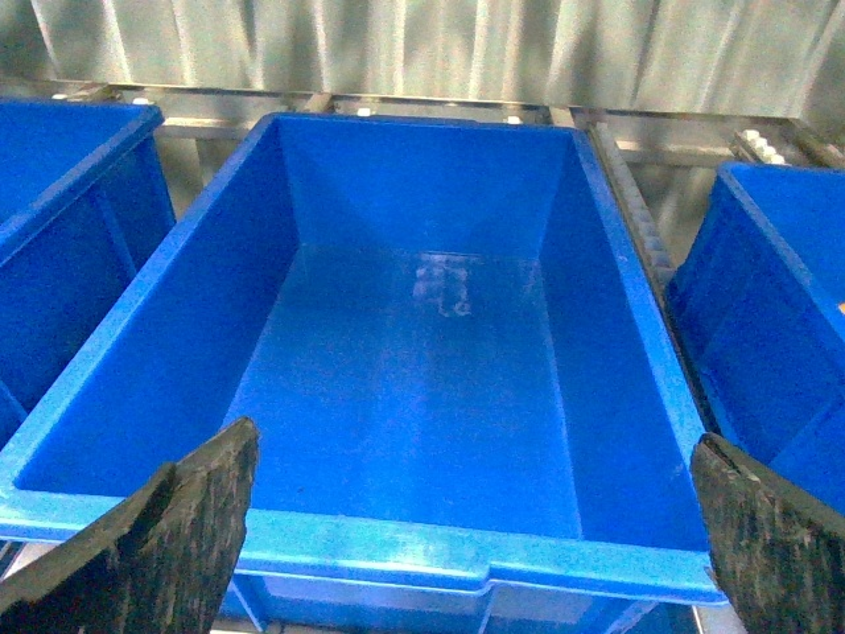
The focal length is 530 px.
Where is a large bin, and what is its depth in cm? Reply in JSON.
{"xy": [417, 297], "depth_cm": 63.5}
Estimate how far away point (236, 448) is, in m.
0.091
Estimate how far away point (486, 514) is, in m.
0.421
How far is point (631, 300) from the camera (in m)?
0.371
